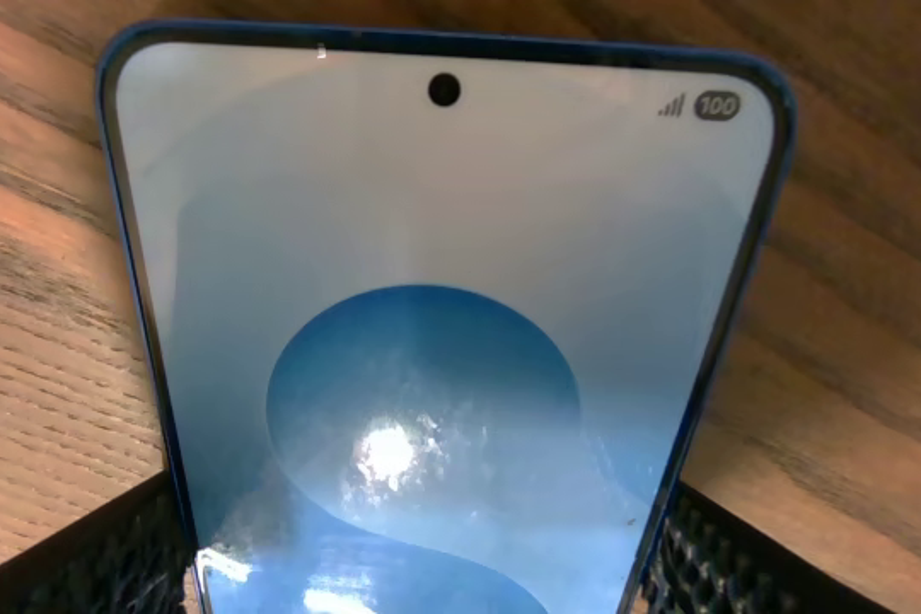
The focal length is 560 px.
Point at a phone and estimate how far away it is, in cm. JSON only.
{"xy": [444, 215], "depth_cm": 6.7}
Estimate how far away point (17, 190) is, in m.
0.072
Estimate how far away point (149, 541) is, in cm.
8.1
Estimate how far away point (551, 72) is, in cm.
6.0
